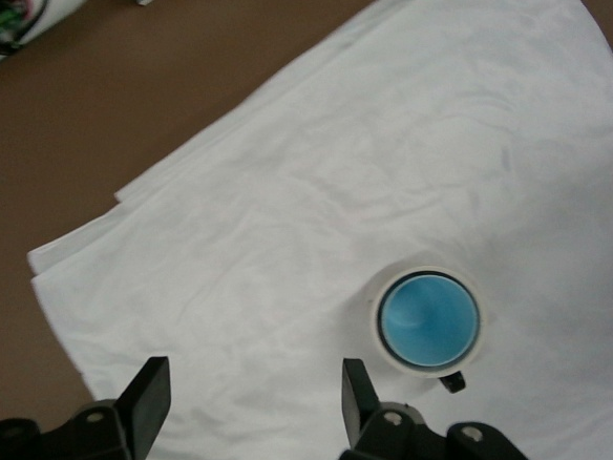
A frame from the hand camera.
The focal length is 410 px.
Along the gripper's pointing direction, would the cloth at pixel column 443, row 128 lie beyond a 20 cm advance? True or false? Answer: true
In the gripper's frame, what is the left/right and up/down move toward the cloth? Answer: Move 18 cm right and 15 cm up to align with the cloth.
Horizontal alignment with the cup requires moving which way, left or right? Answer: Right.
